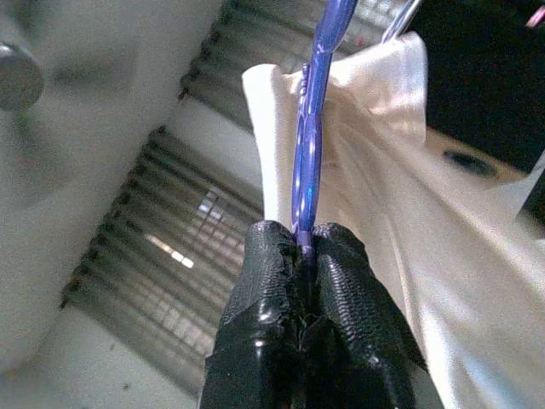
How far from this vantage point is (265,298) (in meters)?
0.064

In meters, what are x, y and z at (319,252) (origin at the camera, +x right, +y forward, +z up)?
(0.011, 0.079, -0.011)

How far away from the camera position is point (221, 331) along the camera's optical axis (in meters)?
0.064

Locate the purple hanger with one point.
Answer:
(312, 118)

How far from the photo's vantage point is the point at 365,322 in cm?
6.0

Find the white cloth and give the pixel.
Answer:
[401,169]

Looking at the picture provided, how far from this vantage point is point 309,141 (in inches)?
3.99

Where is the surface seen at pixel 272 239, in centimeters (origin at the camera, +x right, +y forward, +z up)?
(0.0, 8.2, -0.9)

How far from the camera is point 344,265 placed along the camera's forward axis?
0.073 m

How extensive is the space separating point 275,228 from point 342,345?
0.035 m

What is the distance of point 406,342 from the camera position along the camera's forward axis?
60mm

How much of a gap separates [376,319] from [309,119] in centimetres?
6.2

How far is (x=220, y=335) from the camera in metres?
0.065

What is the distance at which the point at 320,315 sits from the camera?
6.4 centimetres
